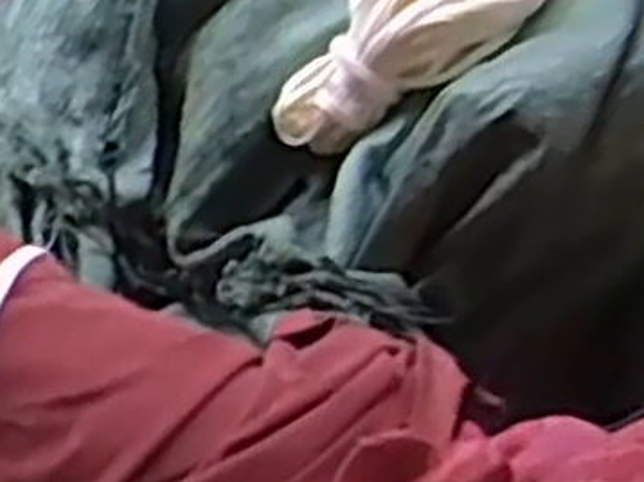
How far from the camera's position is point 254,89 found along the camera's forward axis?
3.114 ft

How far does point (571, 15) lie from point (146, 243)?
1.081 ft

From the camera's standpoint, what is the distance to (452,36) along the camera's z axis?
0.887m

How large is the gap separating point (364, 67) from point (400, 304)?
0.547 ft

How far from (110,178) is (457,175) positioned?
0.267 meters

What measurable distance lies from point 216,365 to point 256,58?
1.480ft

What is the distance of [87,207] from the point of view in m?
0.935

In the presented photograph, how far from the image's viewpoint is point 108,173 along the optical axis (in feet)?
3.108

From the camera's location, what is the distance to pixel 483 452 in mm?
503

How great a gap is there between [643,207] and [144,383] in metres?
0.461

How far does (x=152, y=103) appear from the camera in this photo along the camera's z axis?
0.965m

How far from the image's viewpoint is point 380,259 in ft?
2.761

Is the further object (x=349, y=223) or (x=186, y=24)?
(x=186, y=24)

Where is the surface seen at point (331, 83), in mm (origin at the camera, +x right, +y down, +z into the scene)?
(7, -106, 907)

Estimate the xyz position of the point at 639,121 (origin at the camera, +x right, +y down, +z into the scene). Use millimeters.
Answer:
(183, -71, 809)

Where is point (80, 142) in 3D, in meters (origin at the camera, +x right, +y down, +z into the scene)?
(-0.171, -0.069, 0.942)

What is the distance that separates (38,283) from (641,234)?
50.0cm

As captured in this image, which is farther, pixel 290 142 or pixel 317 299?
pixel 290 142

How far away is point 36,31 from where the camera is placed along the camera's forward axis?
95.3cm

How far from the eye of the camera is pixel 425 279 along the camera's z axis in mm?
853
